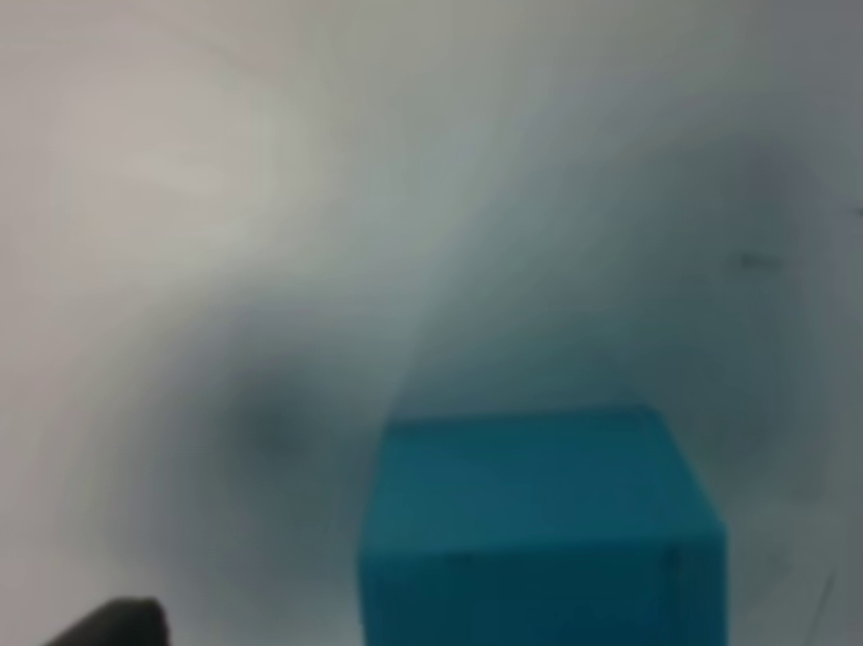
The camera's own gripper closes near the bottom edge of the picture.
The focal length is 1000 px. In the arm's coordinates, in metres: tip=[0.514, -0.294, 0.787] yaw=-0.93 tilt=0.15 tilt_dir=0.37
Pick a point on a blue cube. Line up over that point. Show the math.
Blue cube: at (542, 568)
Where the gripper would land: (549, 633)
Offset right in the picture ≈ -0.002 m
Offset up in the picture ≈ 0.014 m
Picture right, in the arm's axes = (cos(yaw), sin(yaw)) = (cos(-0.93), sin(-0.93)) = (0.598, -0.802)
Picture up, in the arm's axes = (-sin(yaw), cos(yaw)) = (0.802, 0.598)
Move = offset right * picture right + offset up * picture up = -0.002 * (0.598, -0.802) + 0.014 * (0.802, 0.598) = (0.010, 0.010) m
Target = tip + move = (0.514, -0.294) + (0.010, 0.010) = (0.524, -0.284) m
Distance to move = sqrt(0.010^2 + 0.010^2) = 0.014 m
Already lined up (within 0.02 m)? 0.014 < 0.02, so yes
